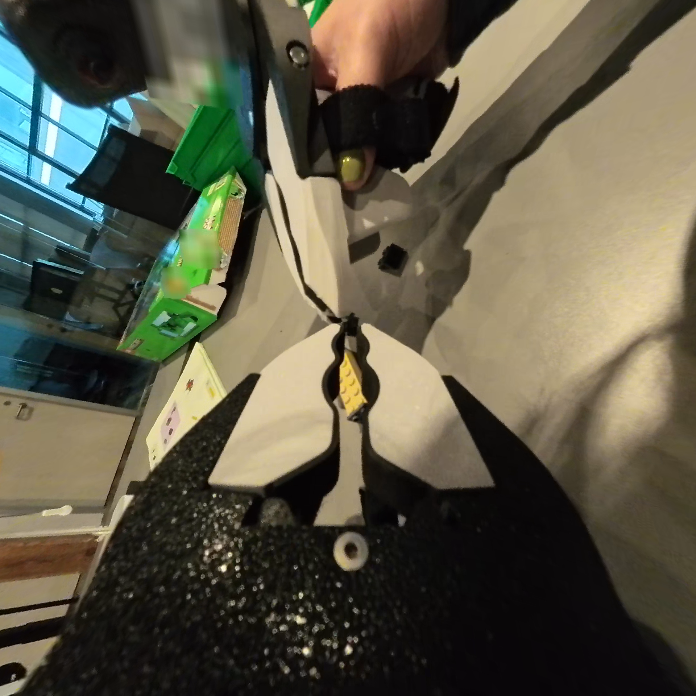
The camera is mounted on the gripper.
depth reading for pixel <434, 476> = 6.6 centimeters
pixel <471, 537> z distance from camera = 5.2 centimeters
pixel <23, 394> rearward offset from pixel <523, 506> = 260.6 centimeters
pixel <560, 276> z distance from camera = 13.5 centimeters
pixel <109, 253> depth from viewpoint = 341.0 centimeters
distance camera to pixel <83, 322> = 344.1 centimeters
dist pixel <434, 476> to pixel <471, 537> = 1.5 centimeters
